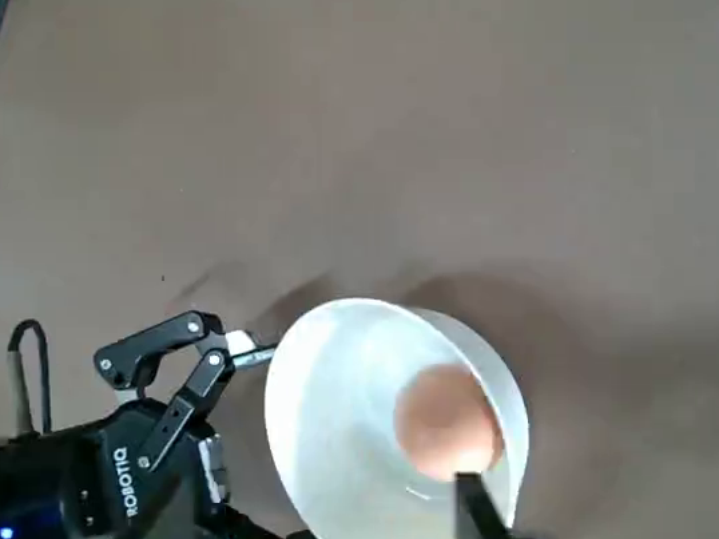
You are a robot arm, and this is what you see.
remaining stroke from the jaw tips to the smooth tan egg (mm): 54
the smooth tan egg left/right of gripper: right
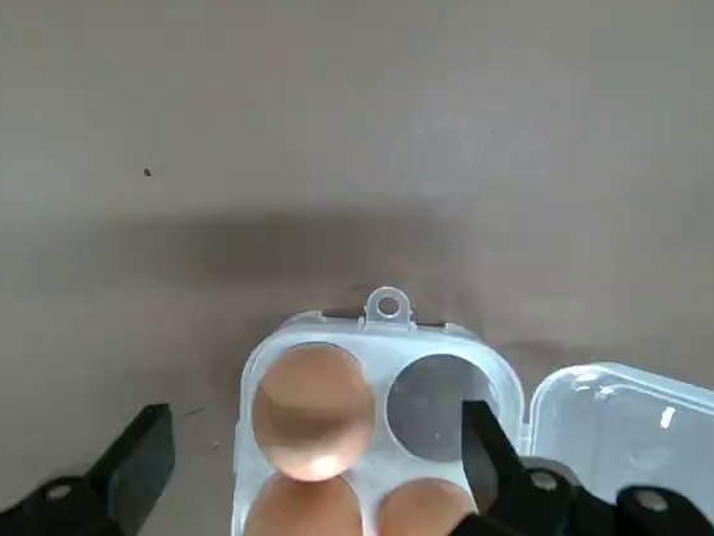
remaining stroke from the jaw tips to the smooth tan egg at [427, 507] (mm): 15
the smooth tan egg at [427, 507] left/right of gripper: right
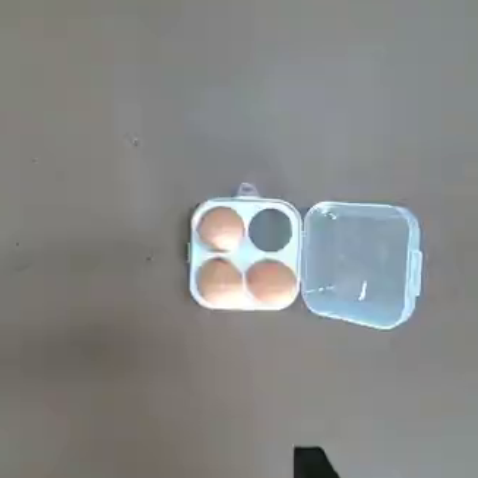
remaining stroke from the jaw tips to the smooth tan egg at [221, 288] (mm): 362
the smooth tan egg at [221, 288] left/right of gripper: right
